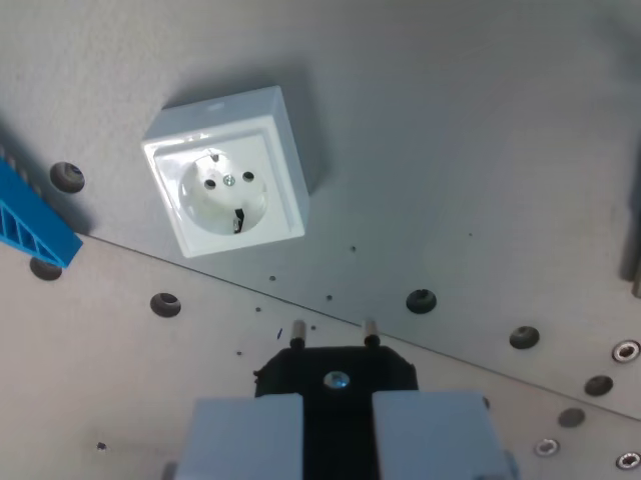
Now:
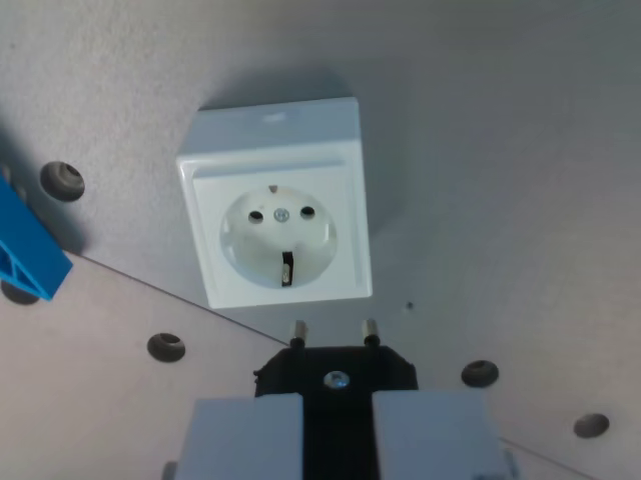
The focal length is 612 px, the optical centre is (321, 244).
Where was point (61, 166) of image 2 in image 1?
[66, 166]
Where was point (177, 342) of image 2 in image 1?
[175, 301]
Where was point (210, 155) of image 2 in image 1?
[165, 138]
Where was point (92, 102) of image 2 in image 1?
[81, 113]
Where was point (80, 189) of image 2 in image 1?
[82, 183]
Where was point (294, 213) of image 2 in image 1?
[239, 178]
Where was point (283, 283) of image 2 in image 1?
[235, 231]
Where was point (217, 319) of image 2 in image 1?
[202, 277]
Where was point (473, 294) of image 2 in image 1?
[402, 234]
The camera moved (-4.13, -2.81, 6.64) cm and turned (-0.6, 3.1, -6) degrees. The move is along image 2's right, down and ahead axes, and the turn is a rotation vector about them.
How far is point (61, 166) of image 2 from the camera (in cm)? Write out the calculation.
In image 1: (66, 166)
Lens distortion: small
Without the rotation = (66, 166) rotated by (0.6, -3.1, 6) degrees = (36, 129)
Shift in y = 129 - 166 = -37 px
Pixels from centre = 129 - 244 = -115 px
Depth = (focal length * move down - pixels from centre * move ahead) / shift = (612 * (-2.81) - (-115) * 6.64) / (-37) = (-1719.72 - (-763.6)) / (-37) = -956.12 / (-37) = 25.8 cm
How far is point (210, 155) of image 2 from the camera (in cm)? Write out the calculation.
In image 1: (165, 138)
Lens distortion: small
Without the rotation = (165, 138) rotated by (0.6, -3.1, 6) degrees = (141, 112)
Shift in x = 141 - 210 = -69 px
Pixels from centre = 141 - 321 = -180 px
Depth = (focal length * move right - pixels from centre * move ahead) / shift = (612 * (-4.13) - (-180) * 6.64) / (-69) = (-2527.56 - (-1195.2)) / (-69) = -1332.36 / (-69) = 19.3 cm
